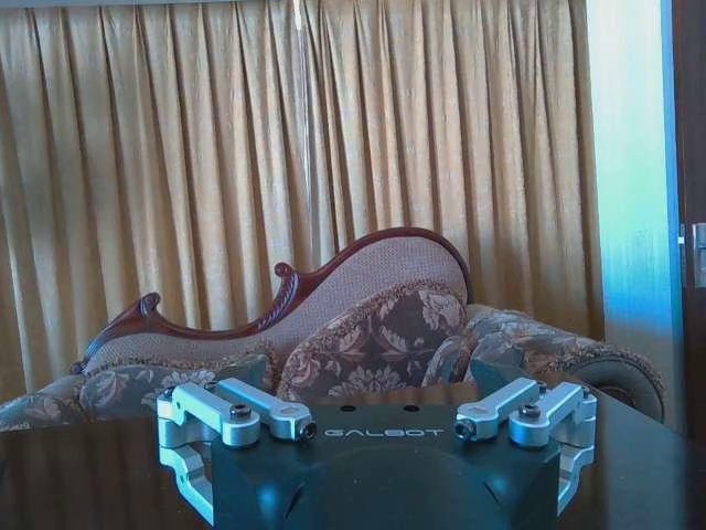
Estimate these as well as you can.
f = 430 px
the camera and the surface at 156,340 more than 3.8 m apart? True or false? false
Give me the depth of the surface at 198,307. Looks like 2.36 m.
Please report the distance between the lens and the surface at 308,127. I'd say 2.35 m.
camera to the surface at 549,98 distance pls Roughly 2.52 m.
Depth estimate for the surface at 164,239, please. Roughly 2.33 m.
